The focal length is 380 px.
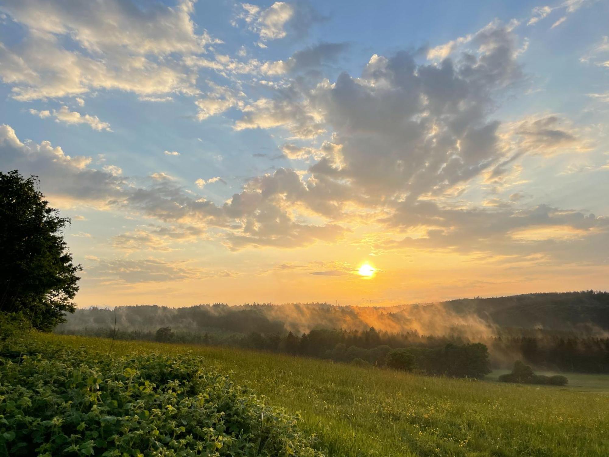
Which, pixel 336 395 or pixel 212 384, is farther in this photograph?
pixel 336 395

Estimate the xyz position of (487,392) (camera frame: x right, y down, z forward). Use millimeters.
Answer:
(9920, 8894, 20531)

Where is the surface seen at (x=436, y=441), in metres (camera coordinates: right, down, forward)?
(3.40, 5.47, 9.72)

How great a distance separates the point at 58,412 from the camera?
4648 millimetres

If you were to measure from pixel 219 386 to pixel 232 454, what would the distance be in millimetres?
2205

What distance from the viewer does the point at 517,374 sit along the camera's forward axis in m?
73.1

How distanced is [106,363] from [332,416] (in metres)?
5.98

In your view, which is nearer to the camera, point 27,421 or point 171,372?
point 27,421

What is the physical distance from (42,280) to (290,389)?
26.5 metres

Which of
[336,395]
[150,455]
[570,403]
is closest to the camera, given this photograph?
[150,455]

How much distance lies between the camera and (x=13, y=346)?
9.75 meters

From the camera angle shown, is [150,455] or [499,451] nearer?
[150,455]

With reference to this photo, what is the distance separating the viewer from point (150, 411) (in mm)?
5180

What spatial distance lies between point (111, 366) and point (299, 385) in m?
9.55

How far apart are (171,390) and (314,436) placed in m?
2.50

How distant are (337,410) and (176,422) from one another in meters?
7.79

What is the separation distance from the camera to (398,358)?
6788 cm

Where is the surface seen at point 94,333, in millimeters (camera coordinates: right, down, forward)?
(-23147, 11515, 41594)

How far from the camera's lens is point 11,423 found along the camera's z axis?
164 inches

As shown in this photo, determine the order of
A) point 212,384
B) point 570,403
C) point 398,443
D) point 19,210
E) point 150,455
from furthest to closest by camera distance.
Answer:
point 19,210 > point 570,403 > point 398,443 > point 212,384 > point 150,455

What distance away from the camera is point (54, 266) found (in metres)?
31.1

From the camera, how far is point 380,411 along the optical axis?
12.2 metres

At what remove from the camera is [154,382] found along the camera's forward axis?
6.86 meters
